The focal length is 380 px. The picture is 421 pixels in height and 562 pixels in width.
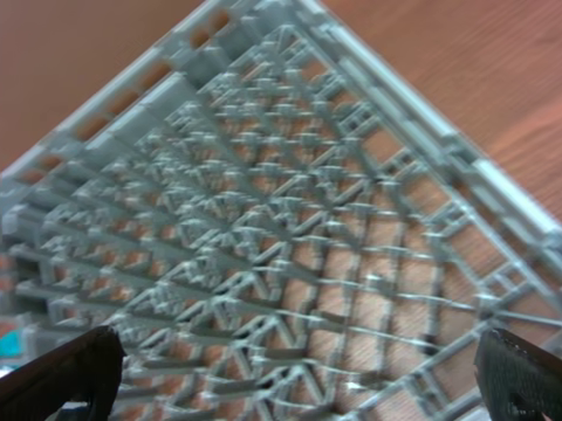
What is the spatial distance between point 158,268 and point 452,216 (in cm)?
32.8

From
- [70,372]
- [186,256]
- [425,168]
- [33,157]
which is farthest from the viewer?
[33,157]

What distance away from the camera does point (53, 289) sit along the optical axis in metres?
0.468

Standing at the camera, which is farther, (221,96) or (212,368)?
(221,96)

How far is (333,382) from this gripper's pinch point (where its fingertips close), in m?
0.263

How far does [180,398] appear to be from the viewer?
1.232 feet

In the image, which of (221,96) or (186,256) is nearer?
(186,256)

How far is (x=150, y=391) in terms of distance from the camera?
389mm

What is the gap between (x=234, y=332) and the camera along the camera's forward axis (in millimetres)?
377

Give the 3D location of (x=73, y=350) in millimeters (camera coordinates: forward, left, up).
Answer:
(79, 42, -29)

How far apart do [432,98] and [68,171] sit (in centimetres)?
46.0

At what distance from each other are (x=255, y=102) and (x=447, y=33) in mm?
229

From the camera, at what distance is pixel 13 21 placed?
424mm

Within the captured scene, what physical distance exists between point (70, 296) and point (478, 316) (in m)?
0.447

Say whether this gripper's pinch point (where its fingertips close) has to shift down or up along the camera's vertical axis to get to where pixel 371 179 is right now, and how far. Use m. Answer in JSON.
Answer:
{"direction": "up", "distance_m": 0.065}

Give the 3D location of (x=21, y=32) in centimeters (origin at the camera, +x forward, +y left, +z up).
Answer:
(43.5, 29.0, 20.0)

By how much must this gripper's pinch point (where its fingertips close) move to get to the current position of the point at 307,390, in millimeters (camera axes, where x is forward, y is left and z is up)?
(242, -19, -126)

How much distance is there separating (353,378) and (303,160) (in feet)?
0.734

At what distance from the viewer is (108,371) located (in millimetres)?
92

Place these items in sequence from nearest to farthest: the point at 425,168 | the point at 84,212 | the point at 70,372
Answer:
the point at 70,372 < the point at 425,168 < the point at 84,212

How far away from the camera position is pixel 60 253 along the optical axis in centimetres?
51.5

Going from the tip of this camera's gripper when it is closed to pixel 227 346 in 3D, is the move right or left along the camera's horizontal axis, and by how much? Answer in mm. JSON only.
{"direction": "left", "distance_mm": 56}

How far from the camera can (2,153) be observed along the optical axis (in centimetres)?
53.7

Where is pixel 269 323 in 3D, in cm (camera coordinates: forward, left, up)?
(36.6, 1.0, -10.8)

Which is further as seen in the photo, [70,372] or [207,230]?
[207,230]

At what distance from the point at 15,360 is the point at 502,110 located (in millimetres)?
558

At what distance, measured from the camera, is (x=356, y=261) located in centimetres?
35.6
